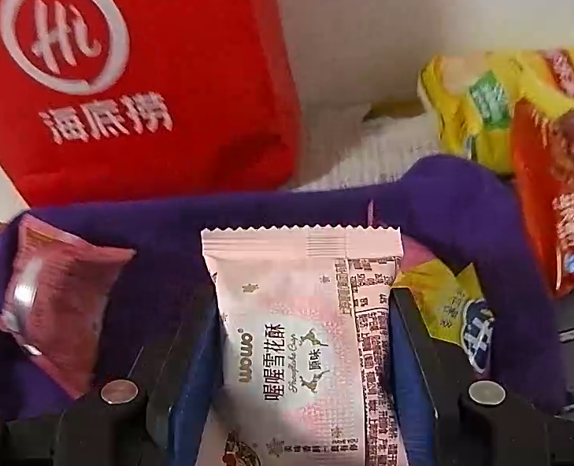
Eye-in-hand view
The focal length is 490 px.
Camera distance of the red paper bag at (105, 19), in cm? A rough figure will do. 23 centimeters.
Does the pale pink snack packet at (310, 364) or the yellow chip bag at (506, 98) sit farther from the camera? The yellow chip bag.
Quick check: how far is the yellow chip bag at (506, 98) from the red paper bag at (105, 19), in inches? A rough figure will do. 10 inches.
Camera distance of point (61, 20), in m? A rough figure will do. 0.23 meters.
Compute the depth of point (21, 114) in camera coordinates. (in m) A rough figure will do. 0.29 meters.
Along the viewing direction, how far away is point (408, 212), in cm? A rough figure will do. 28 centimeters.
